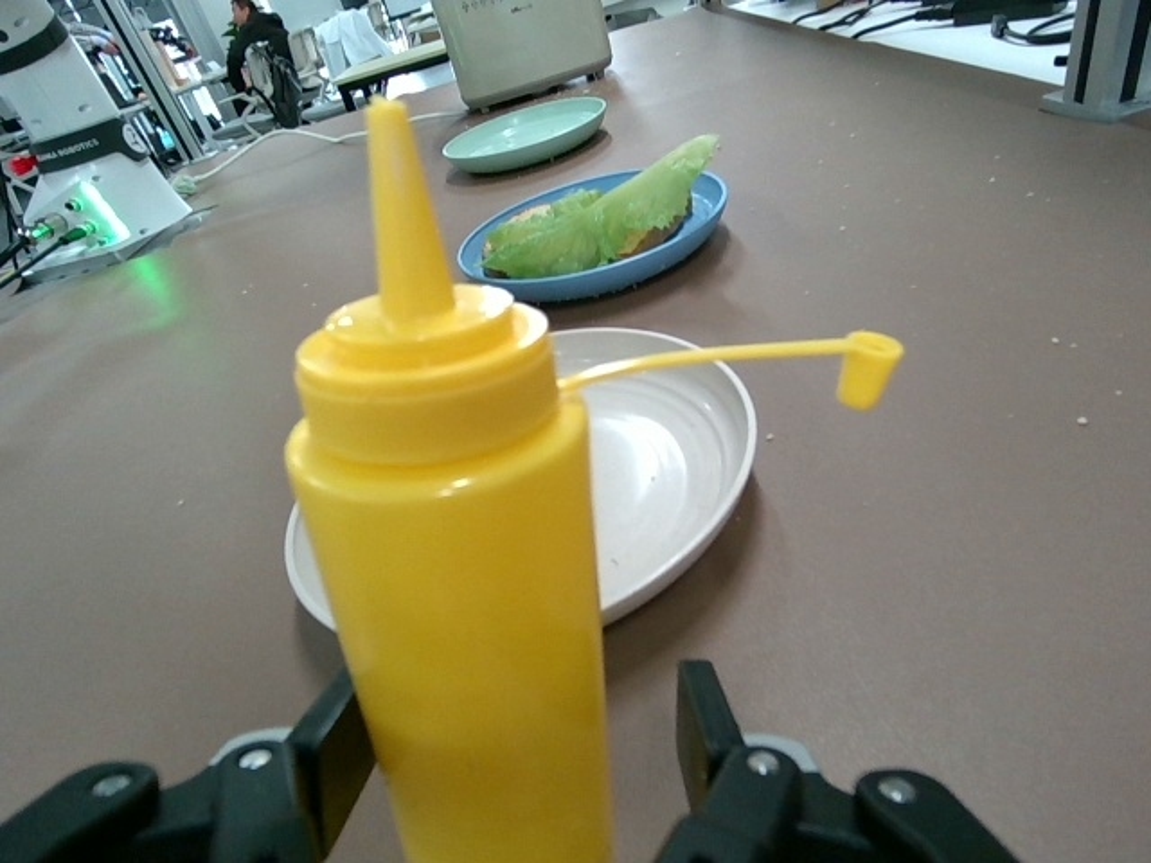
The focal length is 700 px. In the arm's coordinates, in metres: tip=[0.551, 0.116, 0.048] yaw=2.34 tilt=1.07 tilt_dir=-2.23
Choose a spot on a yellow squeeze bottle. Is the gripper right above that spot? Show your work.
Yellow squeeze bottle: pixel (437, 453)
Going straight down, the gripper lands at: (588, 793)
Error right in the image ~ 0.015 m (as if seen from straight overhead; perspective puts the point's pixel left of the landing spot)
Error up in the image ~ -0.025 m (as if seen from straight overhead; perspective puts the point's pixel above the landing spot)
Image right, in the arm's axes = (cos(yaw), sin(yaw)) = (cos(2.34), sin(2.34)) = (-0.696, 0.718)
Image up, in the arm's axes = (-sin(yaw), cos(yaw)) = (-0.718, -0.696)
Move = error right * image right + error up * image up = 0.015 * (-0.696, 0.718) + (-0.025) * (-0.718, -0.696) = (0.008, 0.028) m
Target = tip + move = (0.551, 0.116) + (0.008, 0.028) = (0.559, 0.144) m
Distance to move = sqrt(0.008**2 + 0.028**2) = 0.029 m
Lined up (within 0.02 m)? 0.029 >= 0.02, so no
